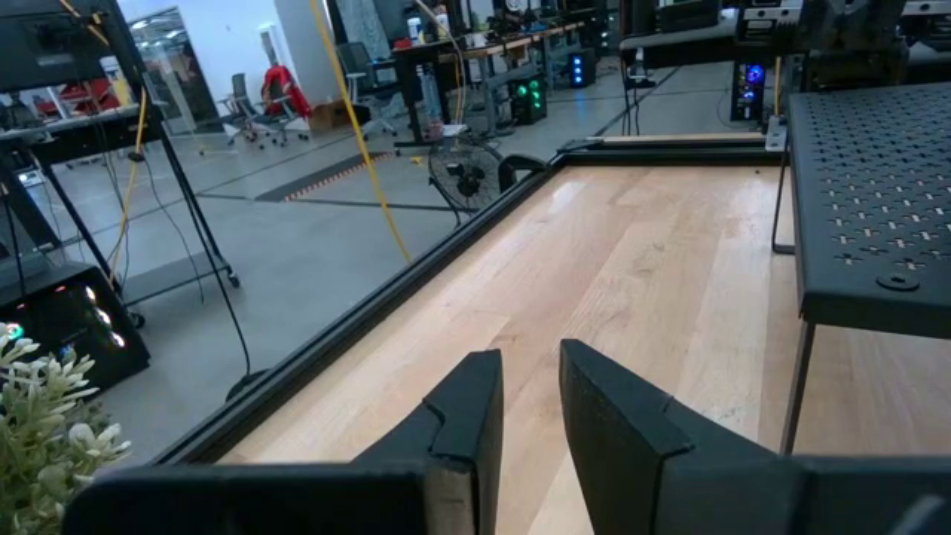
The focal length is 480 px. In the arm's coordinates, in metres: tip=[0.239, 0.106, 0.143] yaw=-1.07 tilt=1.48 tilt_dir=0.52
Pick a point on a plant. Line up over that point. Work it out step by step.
Plant: pixel (57, 433)
Where the gripper would land: below the picture
Error right in the picture ≈ -0.149 m
Error up in the picture ≈ 0.022 m
Picture right, in the arm's axes = (cos(yaw), sin(yaw)) = (cos(-1.07), sin(-1.07)) = (0.480, -0.877)
Picture up, in the arm's axes = (-sin(yaw), cos(yaw)) = (0.877, 0.480)
Move = error right × picture right + error up × picture up = -0.149 × (0.480, -0.877) + 0.022 × (0.877, 0.480) = (-0.052, 0.141) m
New position = tip + move = (0.239, 0.106) + (-0.052, 0.141) = (0.187, 0.247) m
Distance to move = √((-0.052)² + 0.141²) = 0.150 m
Lined up before moving (within 0.02 m)? 0.150 ≥ 0.02, so no
